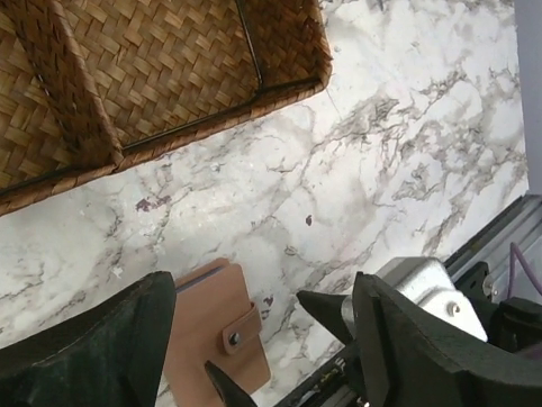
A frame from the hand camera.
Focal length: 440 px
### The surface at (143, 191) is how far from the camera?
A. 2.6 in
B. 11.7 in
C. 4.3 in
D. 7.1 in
B

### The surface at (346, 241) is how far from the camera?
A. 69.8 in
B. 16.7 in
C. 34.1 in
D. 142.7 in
B

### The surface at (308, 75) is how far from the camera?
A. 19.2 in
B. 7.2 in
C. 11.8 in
C

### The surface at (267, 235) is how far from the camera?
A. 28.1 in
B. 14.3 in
B

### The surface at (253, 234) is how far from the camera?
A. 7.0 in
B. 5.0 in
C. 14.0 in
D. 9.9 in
C

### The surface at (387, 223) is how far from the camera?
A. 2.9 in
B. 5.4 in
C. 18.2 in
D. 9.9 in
C

